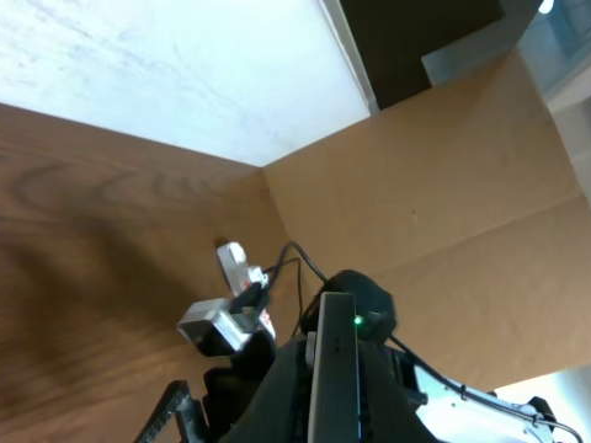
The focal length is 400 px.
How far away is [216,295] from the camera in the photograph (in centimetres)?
71.0

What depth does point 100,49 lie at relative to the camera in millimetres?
433

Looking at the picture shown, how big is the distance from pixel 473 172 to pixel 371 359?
1.047m

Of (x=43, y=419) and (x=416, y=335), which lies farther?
(x=416, y=335)

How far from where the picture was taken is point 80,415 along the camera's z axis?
0.403 meters

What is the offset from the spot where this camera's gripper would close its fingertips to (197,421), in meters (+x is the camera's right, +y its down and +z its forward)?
(-0.086, 0.128, 0.234)

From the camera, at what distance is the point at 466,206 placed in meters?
1.024

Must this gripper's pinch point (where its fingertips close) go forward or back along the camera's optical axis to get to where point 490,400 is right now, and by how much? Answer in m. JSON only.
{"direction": "forward", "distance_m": 0.315}

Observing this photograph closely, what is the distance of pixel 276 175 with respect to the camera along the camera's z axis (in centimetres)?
119.5

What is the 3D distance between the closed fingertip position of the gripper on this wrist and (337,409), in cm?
2.4

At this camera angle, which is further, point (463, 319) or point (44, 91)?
point (463, 319)

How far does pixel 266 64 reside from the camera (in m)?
0.582

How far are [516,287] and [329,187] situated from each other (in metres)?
0.569

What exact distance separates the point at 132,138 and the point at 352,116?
1.838ft

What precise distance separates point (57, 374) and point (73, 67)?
31.5 cm

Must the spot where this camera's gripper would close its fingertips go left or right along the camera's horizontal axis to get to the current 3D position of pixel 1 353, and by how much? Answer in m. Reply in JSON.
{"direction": "left", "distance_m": 0.258}

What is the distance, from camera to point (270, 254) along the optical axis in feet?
3.328

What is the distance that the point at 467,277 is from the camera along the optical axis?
1.031m

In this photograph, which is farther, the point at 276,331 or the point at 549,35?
the point at 549,35

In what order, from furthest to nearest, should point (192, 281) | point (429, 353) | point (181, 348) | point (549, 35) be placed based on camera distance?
point (549, 35) → point (429, 353) → point (192, 281) → point (181, 348)

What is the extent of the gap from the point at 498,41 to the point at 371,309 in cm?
99.2

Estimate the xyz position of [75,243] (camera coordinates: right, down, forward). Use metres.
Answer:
(-0.251, 0.025, 0.482)

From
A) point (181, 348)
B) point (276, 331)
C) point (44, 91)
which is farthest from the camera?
point (276, 331)

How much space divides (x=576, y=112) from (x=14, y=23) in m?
3.610

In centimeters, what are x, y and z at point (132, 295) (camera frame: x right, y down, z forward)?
(-20.7, 9.5, 53.1)

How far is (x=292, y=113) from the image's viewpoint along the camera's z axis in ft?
2.766

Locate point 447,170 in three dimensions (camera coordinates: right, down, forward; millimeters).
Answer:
(406, -136, 1034)
